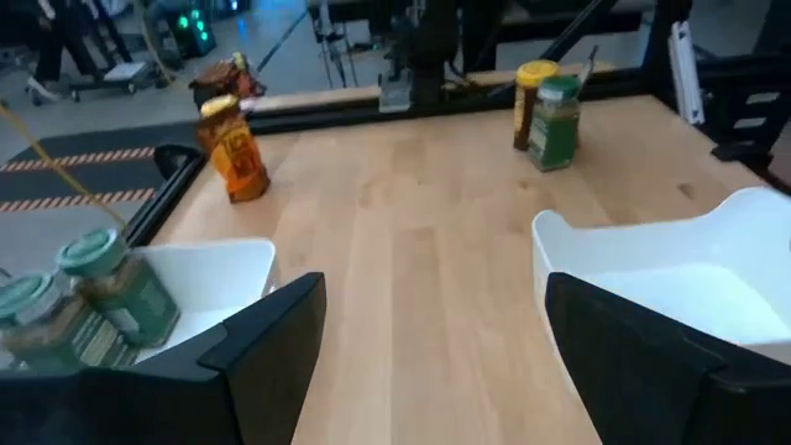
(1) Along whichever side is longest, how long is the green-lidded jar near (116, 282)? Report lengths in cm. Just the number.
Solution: 10.7
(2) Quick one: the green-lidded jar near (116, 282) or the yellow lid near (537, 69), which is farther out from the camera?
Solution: yellow lid
